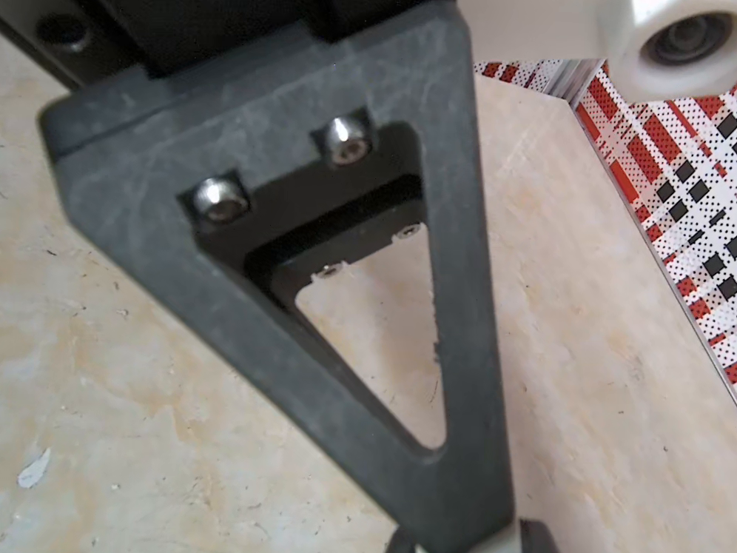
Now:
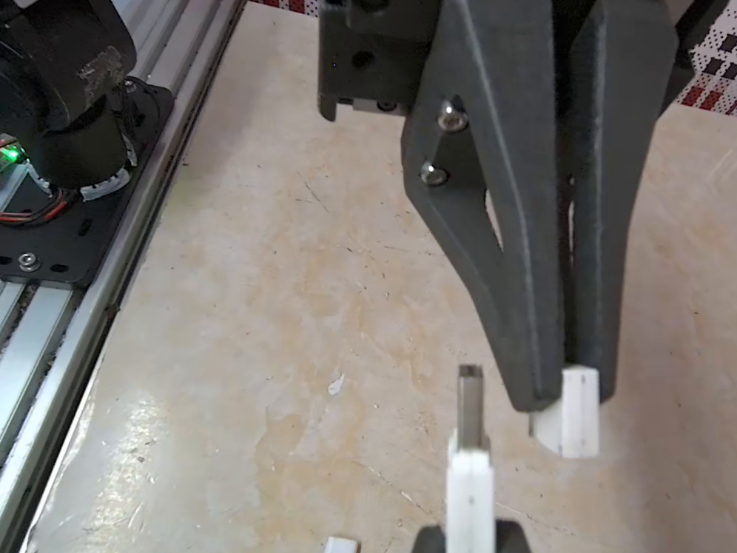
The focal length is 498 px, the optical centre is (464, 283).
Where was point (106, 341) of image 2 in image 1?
out of view
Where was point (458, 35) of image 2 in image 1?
moved
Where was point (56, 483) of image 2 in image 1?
out of view
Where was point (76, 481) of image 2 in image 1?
out of view
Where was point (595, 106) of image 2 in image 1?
moved
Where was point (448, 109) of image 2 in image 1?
moved
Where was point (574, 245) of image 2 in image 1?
moved
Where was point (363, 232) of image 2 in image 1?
hidden
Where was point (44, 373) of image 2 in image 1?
out of view
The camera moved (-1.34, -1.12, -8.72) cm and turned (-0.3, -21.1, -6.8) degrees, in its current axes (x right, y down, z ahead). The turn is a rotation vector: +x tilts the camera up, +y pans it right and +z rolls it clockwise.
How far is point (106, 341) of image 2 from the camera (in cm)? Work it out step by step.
In image 1: out of view, so can't triangulate
Depth by eye ≈ 35.5 cm
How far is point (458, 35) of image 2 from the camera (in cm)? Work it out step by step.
In image 1: it moved, so can't triangulate
Depth by eye ≈ 9.9 cm
